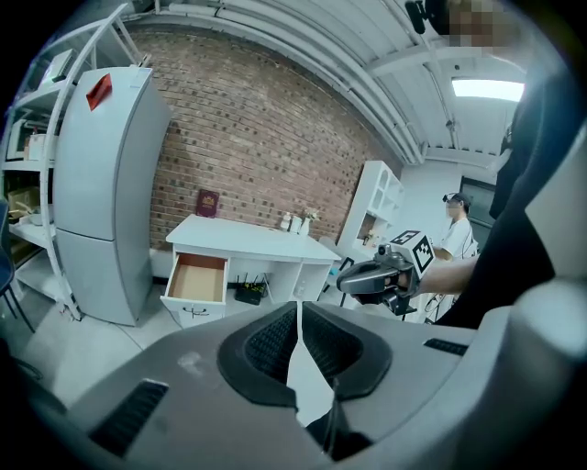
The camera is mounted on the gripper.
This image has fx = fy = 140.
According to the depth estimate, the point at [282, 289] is 124 centimetres from the camera.
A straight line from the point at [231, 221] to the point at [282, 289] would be 78 centimetres long.
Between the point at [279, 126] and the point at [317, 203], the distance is 92 centimetres.
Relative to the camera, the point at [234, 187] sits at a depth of 113 centimetres.
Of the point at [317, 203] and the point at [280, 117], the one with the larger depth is the point at [317, 203].
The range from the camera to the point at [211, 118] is 82 centimetres.
